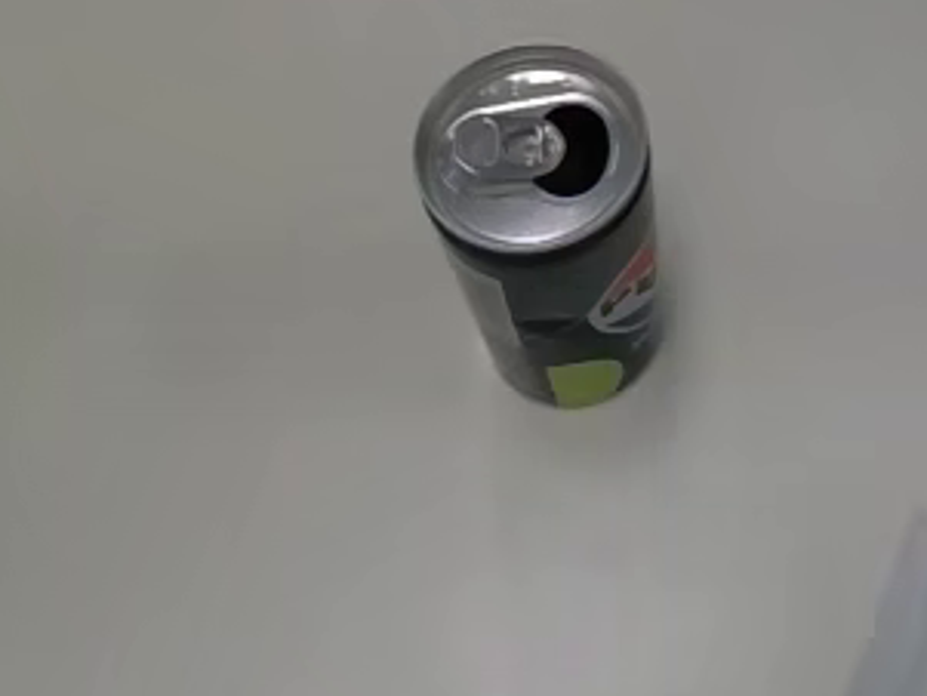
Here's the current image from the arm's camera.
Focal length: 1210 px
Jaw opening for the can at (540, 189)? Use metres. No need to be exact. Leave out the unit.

0.05

